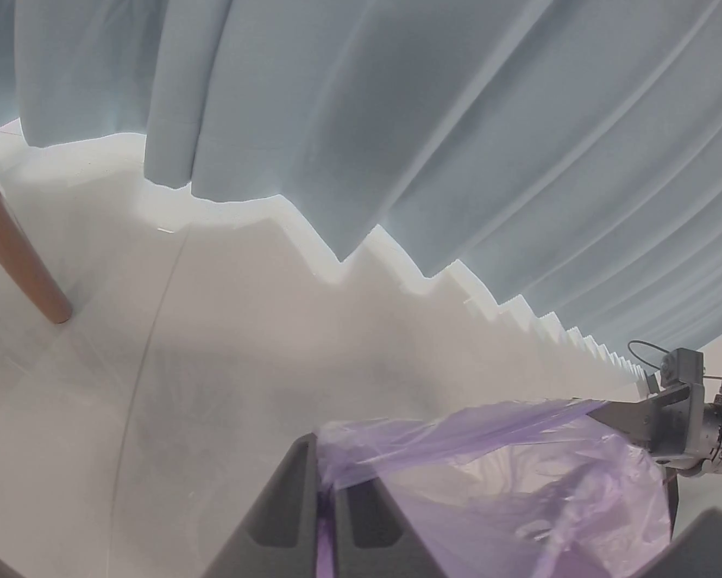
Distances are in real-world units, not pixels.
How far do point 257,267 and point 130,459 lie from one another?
0.259 m

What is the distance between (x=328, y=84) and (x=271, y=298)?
0.265m

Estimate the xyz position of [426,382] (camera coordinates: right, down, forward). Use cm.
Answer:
(9.9, 13.7, 40.4)

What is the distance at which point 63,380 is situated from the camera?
0.524 ft

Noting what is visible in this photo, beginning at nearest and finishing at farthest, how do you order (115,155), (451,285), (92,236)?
(92,236) → (115,155) → (451,285)

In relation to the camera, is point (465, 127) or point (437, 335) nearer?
point (465, 127)

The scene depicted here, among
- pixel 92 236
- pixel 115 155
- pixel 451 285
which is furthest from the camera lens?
pixel 451 285

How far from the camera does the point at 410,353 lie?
0.417 metres

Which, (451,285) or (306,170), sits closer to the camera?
(306,170)

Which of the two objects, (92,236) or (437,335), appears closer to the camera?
(92,236)

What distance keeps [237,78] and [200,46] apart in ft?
0.150

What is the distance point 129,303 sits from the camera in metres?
0.231

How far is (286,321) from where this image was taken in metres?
0.330

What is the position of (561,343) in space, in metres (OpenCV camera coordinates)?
(0.627, 0.163, 0.781)

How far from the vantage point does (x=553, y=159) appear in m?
0.307

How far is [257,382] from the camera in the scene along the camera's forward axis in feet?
0.895

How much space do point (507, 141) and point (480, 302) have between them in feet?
1.190

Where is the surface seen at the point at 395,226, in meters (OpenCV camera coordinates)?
(0.061, -0.107, 0.482)

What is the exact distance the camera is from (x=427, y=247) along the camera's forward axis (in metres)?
0.464

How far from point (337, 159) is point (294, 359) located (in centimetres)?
24.5

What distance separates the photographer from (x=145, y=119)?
28.6 centimetres

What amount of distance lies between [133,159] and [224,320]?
298mm

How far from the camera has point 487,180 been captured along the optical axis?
1.205ft
